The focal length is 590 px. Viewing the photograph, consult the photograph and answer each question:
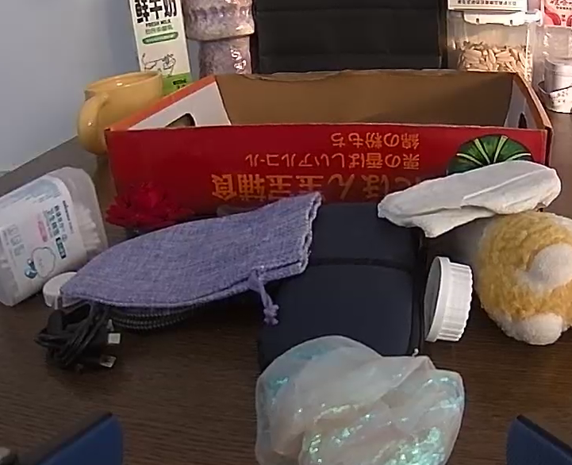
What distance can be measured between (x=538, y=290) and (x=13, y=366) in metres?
0.269

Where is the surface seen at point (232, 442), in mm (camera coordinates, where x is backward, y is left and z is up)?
(-232, 23, -86)

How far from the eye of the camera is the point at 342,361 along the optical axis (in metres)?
0.190

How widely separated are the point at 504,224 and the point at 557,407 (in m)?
0.089

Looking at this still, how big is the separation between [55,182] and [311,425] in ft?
0.860

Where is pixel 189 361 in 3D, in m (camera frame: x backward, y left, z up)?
(-0.284, 0.048, -0.063)

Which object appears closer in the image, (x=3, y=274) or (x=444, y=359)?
(x=444, y=359)

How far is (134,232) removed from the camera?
1.423 feet

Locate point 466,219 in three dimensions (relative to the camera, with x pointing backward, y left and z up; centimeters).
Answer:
(-27.8, -8.7, 0.7)

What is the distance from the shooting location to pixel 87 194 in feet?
1.225

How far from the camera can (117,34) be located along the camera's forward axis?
3.280ft

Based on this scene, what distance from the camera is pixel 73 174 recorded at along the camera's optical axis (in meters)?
0.372

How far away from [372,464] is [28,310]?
0.863 feet

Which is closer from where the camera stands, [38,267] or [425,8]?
[38,267]

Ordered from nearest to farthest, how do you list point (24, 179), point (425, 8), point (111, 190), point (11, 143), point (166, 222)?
1. point (166, 222)
2. point (111, 190)
3. point (24, 179)
4. point (425, 8)
5. point (11, 143)

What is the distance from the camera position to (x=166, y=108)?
1.740 ft

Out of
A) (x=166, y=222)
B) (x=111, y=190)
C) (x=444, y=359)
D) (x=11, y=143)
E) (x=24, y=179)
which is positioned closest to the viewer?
(x=444, y=359)

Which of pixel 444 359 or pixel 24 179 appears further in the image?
pixel 24 179

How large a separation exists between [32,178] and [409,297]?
1.597 feet

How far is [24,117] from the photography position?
3.770ft

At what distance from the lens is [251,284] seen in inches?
11.23

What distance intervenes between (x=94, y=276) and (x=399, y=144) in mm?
210

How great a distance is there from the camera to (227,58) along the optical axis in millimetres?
836
